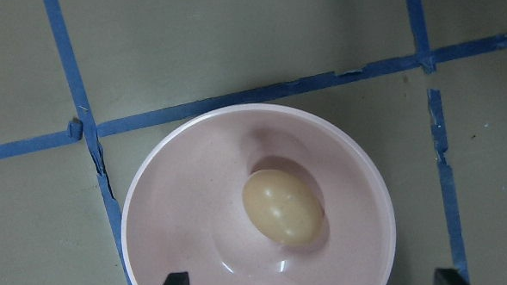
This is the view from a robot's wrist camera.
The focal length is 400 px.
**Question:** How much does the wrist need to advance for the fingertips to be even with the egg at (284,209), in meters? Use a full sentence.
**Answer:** The along-axis distance from the fingertips to the egg at (284,209) works out to 0.086 m.

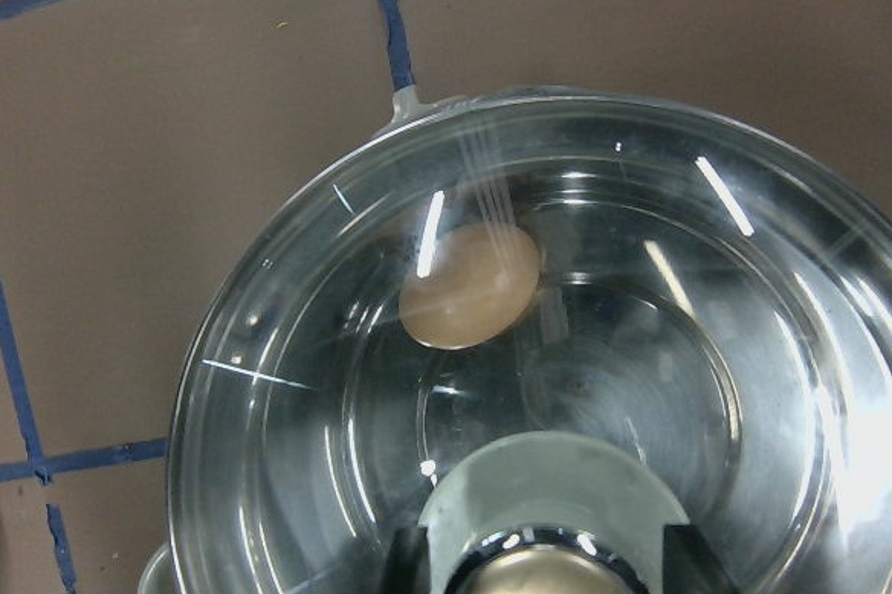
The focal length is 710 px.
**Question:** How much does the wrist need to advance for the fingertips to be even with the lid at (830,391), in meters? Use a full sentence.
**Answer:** The along-axis distance from the fingertips to the lid at (830,391) works out to 0.082 m.

